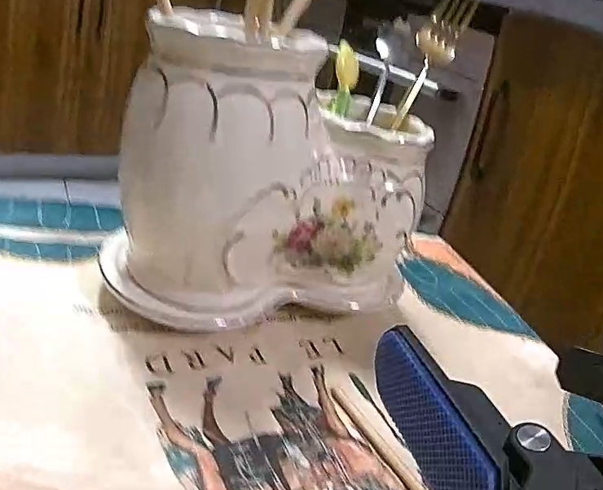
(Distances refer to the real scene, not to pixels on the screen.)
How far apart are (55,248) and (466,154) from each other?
624mm

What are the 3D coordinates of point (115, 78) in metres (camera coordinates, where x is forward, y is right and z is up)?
(1.413, -0.562, 0.516)

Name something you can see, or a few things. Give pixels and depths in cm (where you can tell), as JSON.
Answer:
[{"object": "loose chopstick", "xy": [410, 478]}, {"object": "white ceramic double utensil holder", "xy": [241, 185], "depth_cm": 20.6}]

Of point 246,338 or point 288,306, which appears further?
point 288,306

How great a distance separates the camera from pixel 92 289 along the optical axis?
0.260 meters

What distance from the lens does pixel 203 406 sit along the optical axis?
0.701 feet

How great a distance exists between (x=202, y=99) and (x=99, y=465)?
15.0cm

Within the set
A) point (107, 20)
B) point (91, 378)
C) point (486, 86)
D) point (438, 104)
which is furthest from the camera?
point (107, 20)

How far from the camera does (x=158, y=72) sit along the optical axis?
0.650 feet

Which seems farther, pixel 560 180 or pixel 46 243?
pixel 560 180

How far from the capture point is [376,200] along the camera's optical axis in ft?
0.834

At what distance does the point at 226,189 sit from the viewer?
20.5cm

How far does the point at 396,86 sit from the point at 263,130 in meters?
0.710

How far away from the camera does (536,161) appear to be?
628 mm

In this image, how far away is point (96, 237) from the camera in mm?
295

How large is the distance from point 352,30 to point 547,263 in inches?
23.29

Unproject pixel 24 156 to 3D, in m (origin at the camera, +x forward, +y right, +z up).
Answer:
(1.382, -0.861, 0.272)

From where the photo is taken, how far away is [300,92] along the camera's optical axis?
21.0cm
